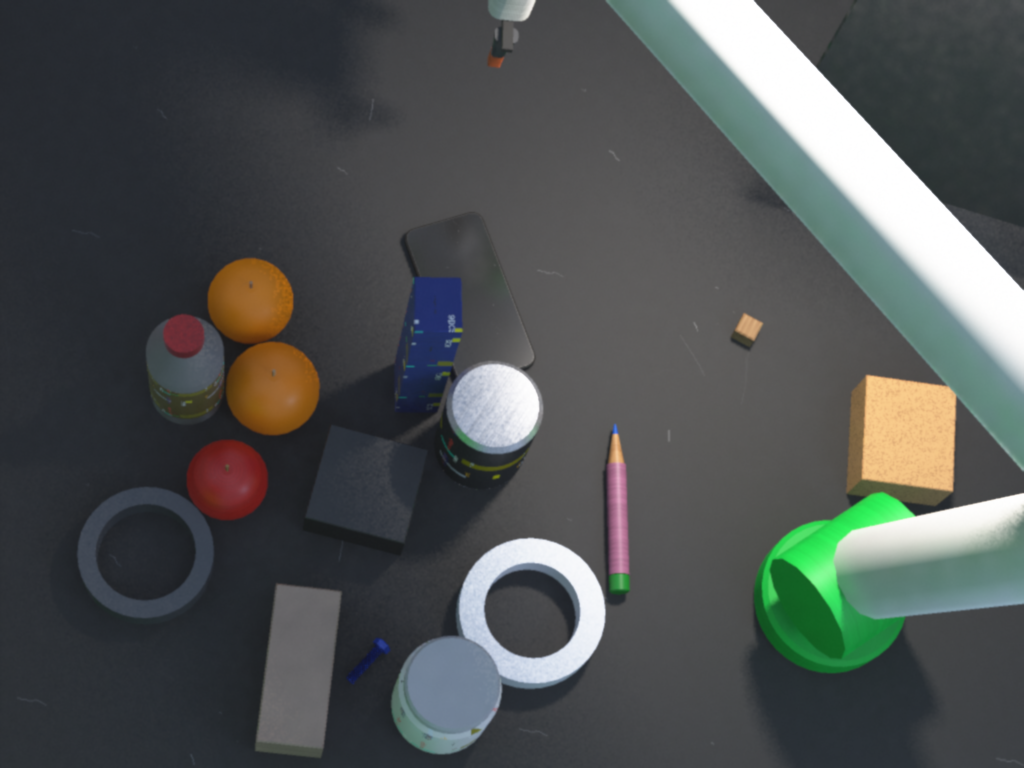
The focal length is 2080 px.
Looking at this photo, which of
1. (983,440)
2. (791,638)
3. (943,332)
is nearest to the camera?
(943,332)

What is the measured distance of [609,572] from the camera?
165.1 centimetres

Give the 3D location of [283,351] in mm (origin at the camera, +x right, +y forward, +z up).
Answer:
(-178, 1619, 25)

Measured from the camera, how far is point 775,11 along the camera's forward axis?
6.042ft

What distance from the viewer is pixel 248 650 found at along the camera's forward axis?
1.604 metres

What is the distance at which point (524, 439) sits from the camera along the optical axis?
1572 mm

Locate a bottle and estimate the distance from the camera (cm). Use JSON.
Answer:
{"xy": [185, 369], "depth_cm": 155.5}

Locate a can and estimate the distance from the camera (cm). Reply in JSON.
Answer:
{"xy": [487, 424], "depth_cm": 157.1}

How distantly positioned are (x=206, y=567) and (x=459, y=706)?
0.764ft

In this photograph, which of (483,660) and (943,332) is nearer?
(943,332)

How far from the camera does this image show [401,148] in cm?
175.4

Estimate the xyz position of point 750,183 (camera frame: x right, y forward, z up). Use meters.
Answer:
(0.205, 1.785, 0.172)

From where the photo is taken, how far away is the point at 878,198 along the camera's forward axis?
124.0 cm

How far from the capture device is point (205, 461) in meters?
1.593

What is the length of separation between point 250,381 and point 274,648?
0.679 feet

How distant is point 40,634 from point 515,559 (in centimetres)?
36.9

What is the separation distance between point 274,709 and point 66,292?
38.8 cm

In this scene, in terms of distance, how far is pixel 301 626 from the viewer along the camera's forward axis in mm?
1566

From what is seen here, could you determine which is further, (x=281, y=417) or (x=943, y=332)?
(x=281, y=417)
